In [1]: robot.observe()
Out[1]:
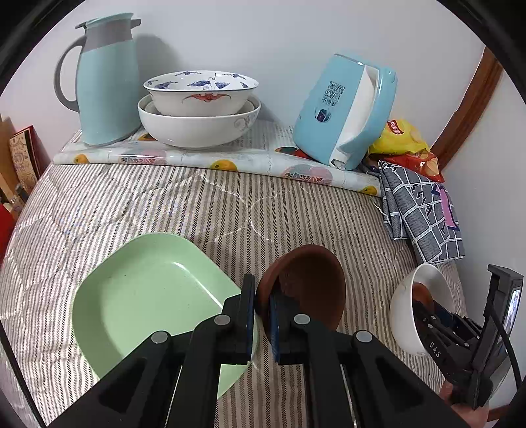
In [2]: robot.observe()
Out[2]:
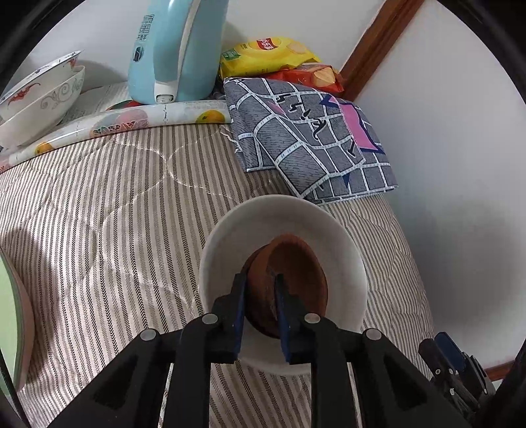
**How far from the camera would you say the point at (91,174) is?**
157 millimeters

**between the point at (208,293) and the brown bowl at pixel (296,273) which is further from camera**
the brown bowl at pixel (296,273)

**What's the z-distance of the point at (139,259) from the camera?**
144 millimeters

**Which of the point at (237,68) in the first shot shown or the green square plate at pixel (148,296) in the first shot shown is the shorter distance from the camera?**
the green square plate at pixel (148,296) in the first shot shown

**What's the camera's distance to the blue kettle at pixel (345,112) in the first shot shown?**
247 millimeters

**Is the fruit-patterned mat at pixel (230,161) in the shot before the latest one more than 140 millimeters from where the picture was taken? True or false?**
true

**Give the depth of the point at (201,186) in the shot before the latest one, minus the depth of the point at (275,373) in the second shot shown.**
163 millimeters

